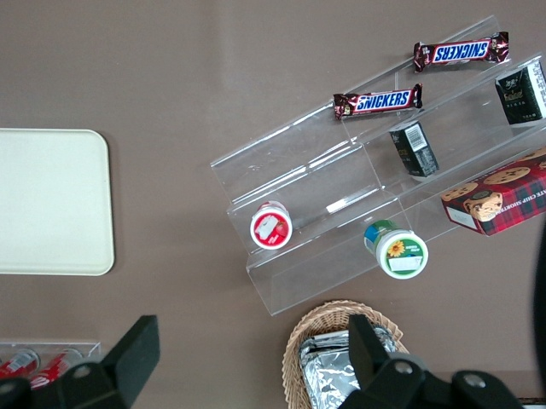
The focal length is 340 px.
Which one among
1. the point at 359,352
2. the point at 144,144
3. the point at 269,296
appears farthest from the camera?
the point at 144,144

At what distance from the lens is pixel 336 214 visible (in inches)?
22.67

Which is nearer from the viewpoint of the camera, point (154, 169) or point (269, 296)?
point (269, 296)

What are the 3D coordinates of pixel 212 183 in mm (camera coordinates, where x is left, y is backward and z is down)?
(113, -576, -31)

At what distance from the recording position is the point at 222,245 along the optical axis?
0.596 metres

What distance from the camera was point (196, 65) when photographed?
1.799 ft

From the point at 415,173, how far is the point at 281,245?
0.225 m

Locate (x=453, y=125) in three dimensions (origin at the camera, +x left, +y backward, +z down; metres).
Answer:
(-0.284, -0.553, -0.124)

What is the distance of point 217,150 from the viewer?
56.7 centimetres

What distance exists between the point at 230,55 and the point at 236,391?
0.599 m

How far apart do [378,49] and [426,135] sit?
157 millimetres

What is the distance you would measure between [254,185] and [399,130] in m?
0.244

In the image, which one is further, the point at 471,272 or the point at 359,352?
the point at 471,272

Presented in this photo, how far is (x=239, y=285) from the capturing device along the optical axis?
60.9 cm

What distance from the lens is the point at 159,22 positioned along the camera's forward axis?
1.765 feet

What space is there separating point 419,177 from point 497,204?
14.1cm

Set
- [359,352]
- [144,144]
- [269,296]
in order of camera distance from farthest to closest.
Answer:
[144,144], [269,296], [359,352]

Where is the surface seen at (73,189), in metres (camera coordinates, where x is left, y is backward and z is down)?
(0.352, -0.587, -0.021)

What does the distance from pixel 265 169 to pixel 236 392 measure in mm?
422

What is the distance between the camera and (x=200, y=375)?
638 millimetres

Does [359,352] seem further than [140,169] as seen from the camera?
No

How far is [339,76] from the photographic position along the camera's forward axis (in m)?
0.546

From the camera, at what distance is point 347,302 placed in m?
0.594
